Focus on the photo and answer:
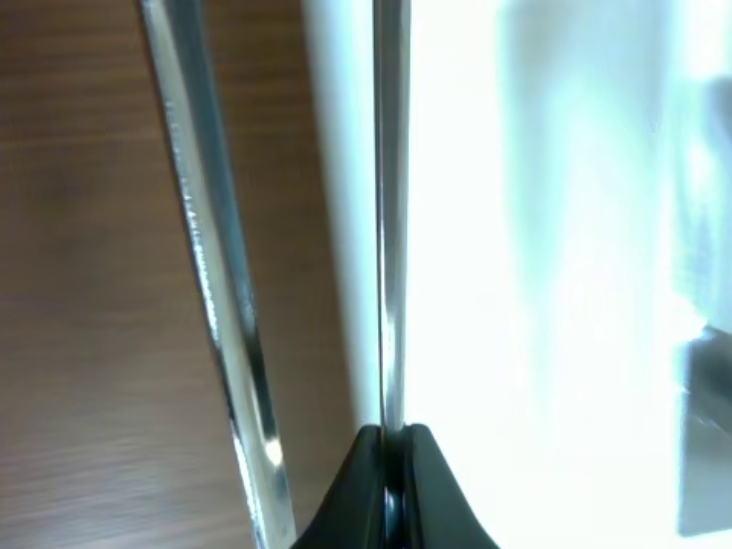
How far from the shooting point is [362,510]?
6.3 centimetres

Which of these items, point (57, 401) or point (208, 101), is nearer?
point (208, 101)

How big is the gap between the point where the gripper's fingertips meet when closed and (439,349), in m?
0.101

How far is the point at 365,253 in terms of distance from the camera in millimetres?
184

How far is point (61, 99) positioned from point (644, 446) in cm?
25.4

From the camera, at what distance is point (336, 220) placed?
0.180 metres

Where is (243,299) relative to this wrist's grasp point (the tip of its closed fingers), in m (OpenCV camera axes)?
(-0.050, -0.025, 0.090)

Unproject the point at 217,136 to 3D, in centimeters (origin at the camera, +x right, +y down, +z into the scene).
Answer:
(-5.0, -4.7, 17.2)

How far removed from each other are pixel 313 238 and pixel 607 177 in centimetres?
11.0

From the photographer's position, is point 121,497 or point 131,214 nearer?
point 131,214

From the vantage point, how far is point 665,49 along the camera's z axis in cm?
16.5

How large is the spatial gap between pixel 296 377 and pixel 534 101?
0.135 meters

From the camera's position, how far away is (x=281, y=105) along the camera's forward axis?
0.171 meters

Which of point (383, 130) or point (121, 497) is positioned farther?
point (121, 497)

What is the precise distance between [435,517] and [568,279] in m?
0.147

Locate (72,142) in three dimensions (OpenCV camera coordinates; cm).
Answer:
(-9.7, -4.4, 17.0)

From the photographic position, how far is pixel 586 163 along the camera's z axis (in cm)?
17.6

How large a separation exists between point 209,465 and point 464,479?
0.340 feet

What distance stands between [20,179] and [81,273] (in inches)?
1.41

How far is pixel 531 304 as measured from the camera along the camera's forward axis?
7.43 inches

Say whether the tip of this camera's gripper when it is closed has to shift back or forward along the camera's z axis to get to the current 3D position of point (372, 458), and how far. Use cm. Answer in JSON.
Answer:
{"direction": "back", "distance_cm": 1.7}

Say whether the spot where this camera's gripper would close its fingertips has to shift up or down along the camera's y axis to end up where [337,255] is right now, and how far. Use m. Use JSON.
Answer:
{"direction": "up", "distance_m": 0.041}

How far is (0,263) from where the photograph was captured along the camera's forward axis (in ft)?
0.581

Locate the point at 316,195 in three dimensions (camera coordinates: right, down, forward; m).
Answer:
(-0.017, -0.028, 0.178)

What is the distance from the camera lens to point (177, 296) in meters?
0.183
